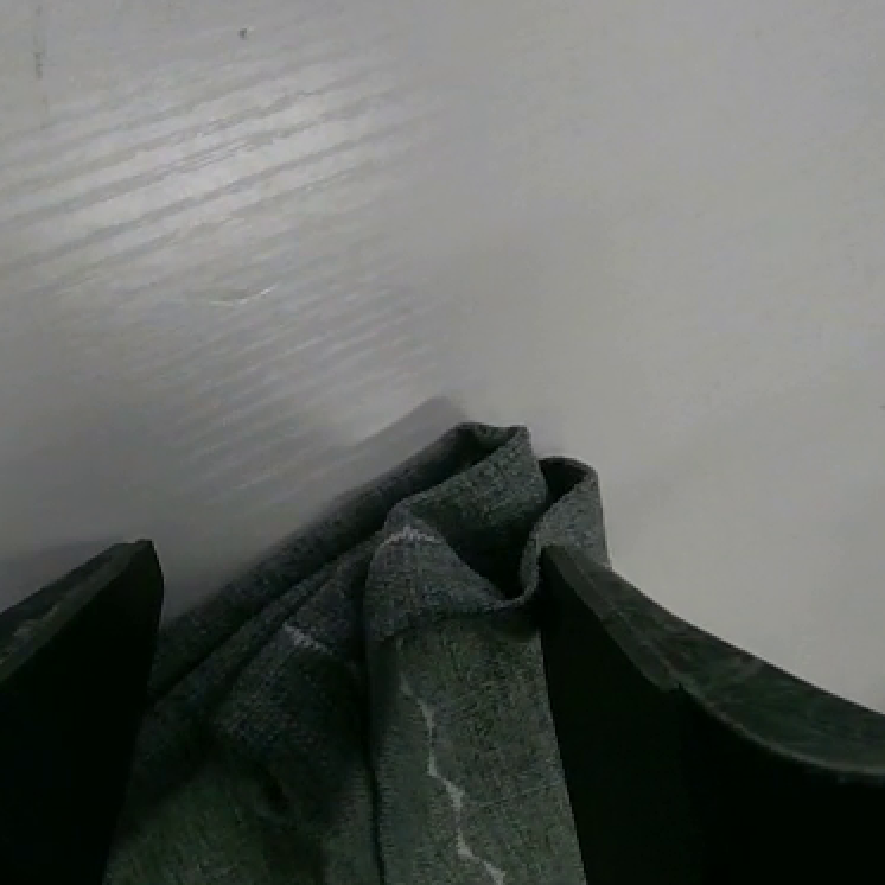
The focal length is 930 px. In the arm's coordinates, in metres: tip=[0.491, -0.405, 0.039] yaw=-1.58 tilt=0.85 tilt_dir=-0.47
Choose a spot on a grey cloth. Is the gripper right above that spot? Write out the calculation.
Grey cloth: pixel (345, 838)
Spot straight below the gripper: (305, 538)
Error right in the image ≈ 0.003 m
Error up in the image ≈ -0.054 m
Image right, in the arm's axes = (cos(yaw), sin(yaw)) = (cos(-1.58), sin(-1.58)) = (-0.009, -1.000)
Image up, in the arm's axes = (-sin(yaw), cos(yaw)) = (1.000, -0.009)
Move = error right × image right + error up × image up = 0.003 × (-0.009, -1.000) + (-0.054) × (1.000, -0.009) = (-0.054, -0.003) m
Target = tip + move = (0.491, -0.405) + (-0.054, -0.003) = (0.437, -0.408) m
Length of the move = √((-0.054)² + (-0.003)²) = 0.054 m
Lined up (within 0.02 m)? 0.054 ≥ 0.02, so no
